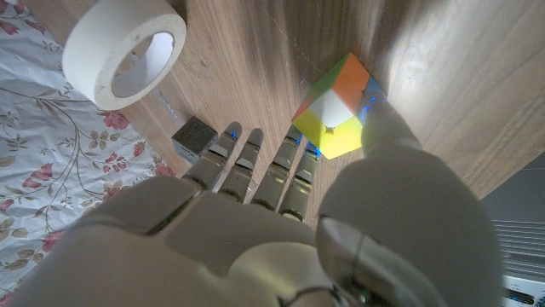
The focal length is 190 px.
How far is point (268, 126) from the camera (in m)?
0.26
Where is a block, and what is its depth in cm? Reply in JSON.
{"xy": [195, 136], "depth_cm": 32.5}
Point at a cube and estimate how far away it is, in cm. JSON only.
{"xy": [339, 107], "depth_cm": 12.7}
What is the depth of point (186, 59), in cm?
24.2
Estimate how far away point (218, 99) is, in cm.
26.8
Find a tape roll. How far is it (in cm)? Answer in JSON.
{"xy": [125, 49], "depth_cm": 14.9}
